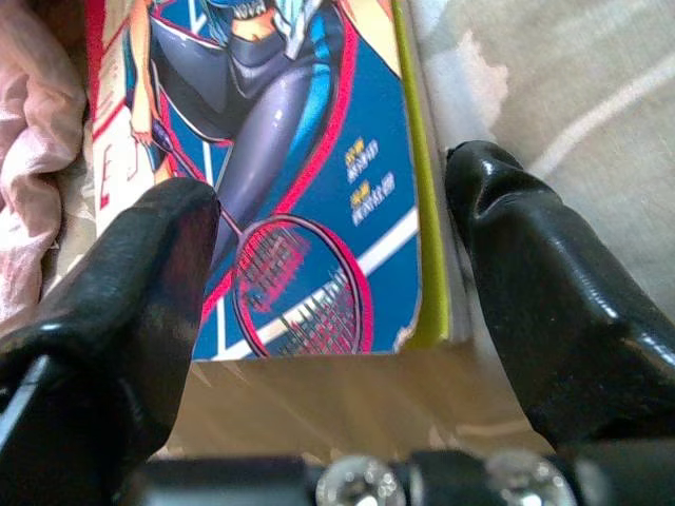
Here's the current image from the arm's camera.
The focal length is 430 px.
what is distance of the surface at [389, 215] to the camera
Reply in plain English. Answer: The estimated depth of the surface at [389, 215] from the camera is 3.7 in.
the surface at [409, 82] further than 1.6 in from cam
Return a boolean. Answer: true
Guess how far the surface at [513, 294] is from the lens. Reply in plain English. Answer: The estimated depth of the surface at [513, 294] from the camera is 2.8 in.
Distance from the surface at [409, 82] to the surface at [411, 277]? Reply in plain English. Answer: The estimated distance from the surface at [409, 82] to the surface at [411, 277] is 1.8 in.
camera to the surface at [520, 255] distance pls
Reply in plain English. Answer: The surface at [520, 255] is at a depth of 2.7 in.
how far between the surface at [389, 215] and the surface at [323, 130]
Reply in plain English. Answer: The distance of the surface at [389, 215] from the surface at [323, 130] is about 1.3 in.
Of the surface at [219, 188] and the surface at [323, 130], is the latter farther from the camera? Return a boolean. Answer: false
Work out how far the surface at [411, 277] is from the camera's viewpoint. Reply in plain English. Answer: The distance between the lens and the surface at [411, 277] is 3.4 in.
